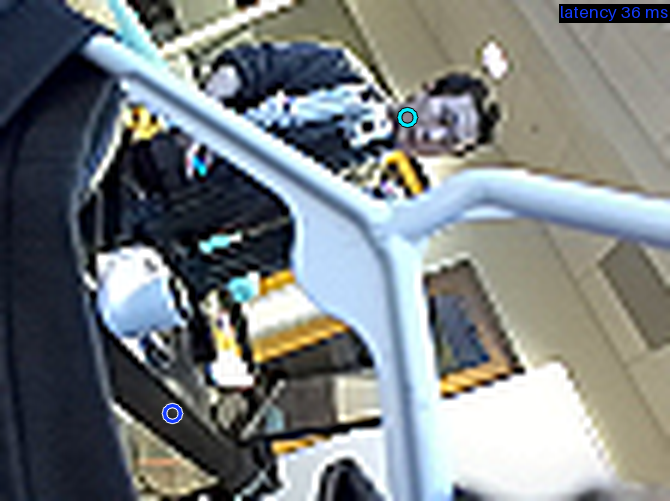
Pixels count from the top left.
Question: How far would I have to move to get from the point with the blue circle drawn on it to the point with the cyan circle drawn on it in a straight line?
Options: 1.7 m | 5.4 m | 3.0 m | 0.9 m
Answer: 0.9 m

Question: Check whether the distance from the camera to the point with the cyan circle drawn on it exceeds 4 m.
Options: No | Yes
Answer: No

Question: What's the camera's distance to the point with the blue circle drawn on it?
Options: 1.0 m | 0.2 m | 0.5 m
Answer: 1.0 m

